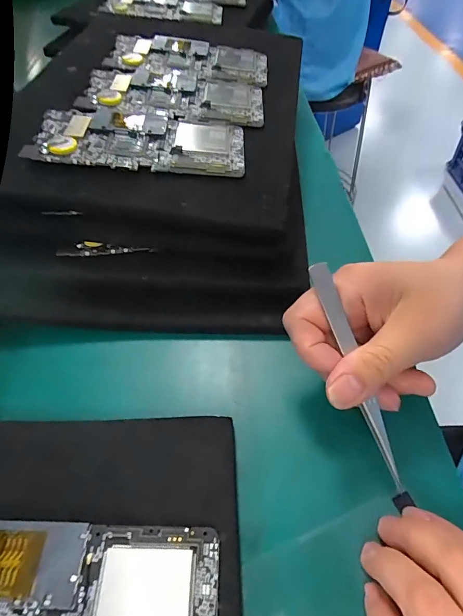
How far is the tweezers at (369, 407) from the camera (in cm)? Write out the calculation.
Opposite edges: (313, 264), (403, 489)
True size parallel to the image plane: about 12.7 cm
Apparent size = sqrt((403 - 313)^2 + (489 - 264)^2) = 242 px
Focal length: about 380 px
Depth = focal length * true size / apparent size = 380 * 12.7 / 242 = 19.9 cm
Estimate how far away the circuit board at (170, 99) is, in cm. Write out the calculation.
Opposite edges: (88, 86), (262, 103)
True size parallel to the image plane: about 15.2 cm
Apparent size = sqrt((262 - 88)^2 + (103 - 86)^2) = 175 px
Depth = focal length * true size / apparent size = 380 * 15.2 / 175 = 33.0 cm
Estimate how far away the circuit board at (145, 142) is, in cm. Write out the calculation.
Opposite edges: (25, 144), (244, 160)
True size parallel to the image plane: about 16.4 cm
Apparent size = sqrt((244 - 25)^2 + (160 - 144)^2) = 220 px
Depth = focal length * true size / apparent size = 380 * 16.4 / 220 = 28.3 cm
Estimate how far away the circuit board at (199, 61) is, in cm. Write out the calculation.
Opposite edges: (114, 49), (267, 69)
True size parallel to the image plane: about 15.3 cm
Apparent size = sqrt((267 - 114)^2 + (69 - 49)^2) = 154 px
Depth = focal length * true size / apparent size = 380 * 15.3 / 154 = 37.8 cm
